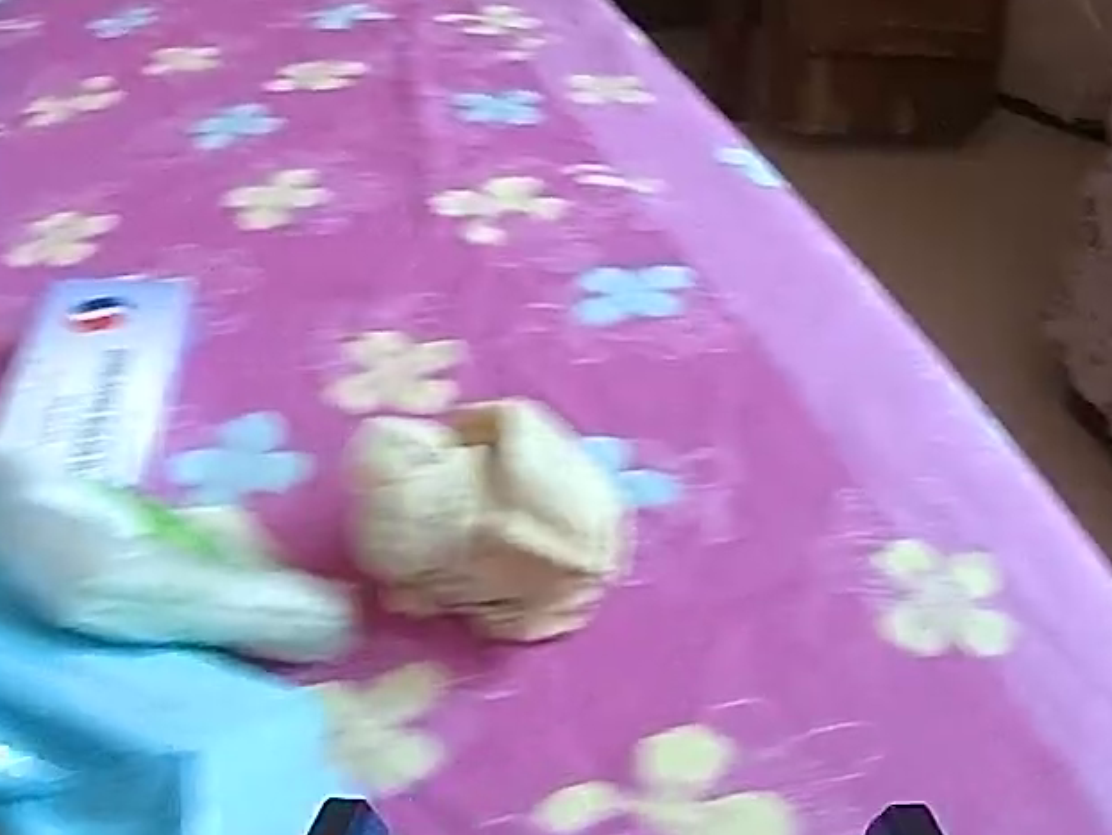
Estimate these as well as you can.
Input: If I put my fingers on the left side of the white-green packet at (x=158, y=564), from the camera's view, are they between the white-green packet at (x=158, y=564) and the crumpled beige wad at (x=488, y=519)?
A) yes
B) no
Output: B
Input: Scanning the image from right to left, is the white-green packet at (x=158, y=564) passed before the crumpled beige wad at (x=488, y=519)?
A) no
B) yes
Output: A
